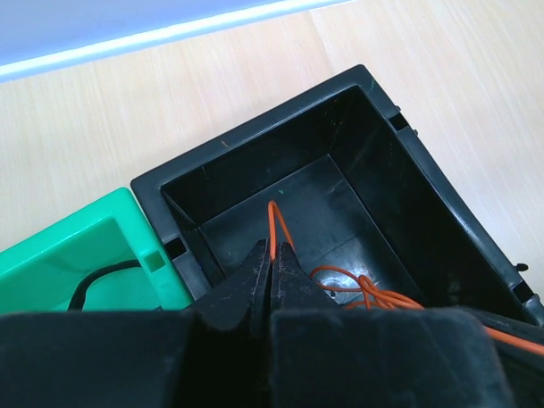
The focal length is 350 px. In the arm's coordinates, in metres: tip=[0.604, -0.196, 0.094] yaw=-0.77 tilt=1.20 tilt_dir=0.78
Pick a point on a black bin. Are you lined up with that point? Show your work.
Black bin: at (370, 208)
Going straight down, the gripper lands at: (272, 269)
Error right in the picture ≈ 0.061 m
Error up in the picture ≈ 0.037 m
Picture right, in the arm's axes = (cos(yaw), sin(yaw)) = (cos(-0.77), sin(-0.77)) = (0.718, -0.696)
Picture up, in the arm's axes = (-sin(yaw), cos(yaw)) = (0.696, 0.718)
Move = error right × picture right + error up × picture up = 0.061 × (0.718, -0.696) + 0.037 × (0.696, 0.718) = (0.070, -0.016) m
Goal = tip + move = (0.604, -0.196) + (0.070, -0.016) = (0.674, -0.212) m
Length of the move = √(0.070² + (-0.016)²) = 0.072 m
Lined up (within 0.02 m)? 0.072 ≥ 0.02, so no
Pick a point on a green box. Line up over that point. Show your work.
Green box: at (42, 269)
Going straight down, the gripper lands at: (272, 269)
Error right in the picture ≈ -0.096 m
Error up in the picture ≈ -0.010 m
Picture right, in the arm's axes = (cos(yaw), sin(yaw)) = (cos(-0.77), sin(-0.77)) = (0.718, -0.696)
Picture up, in the arm's axes = (-sin(yaw), cos(yaw)) = (0.696, 0.718)
Move = error right × picture right + error up × picture up = -0.096 × (0.718, -0.696) + (-0.010) × (0.696, 0.718) = (-0.076, 0.060) m
Goal = tip + move = (0.604, -0.196) + (-0.076, 0.060) = (0.528, -0.136) m
Length of the move = √((-0.076)² + 0.060²) = 0.097 m
Lined up before the move (within 0.02 m)? 0.097 ≥ 0.02, so no
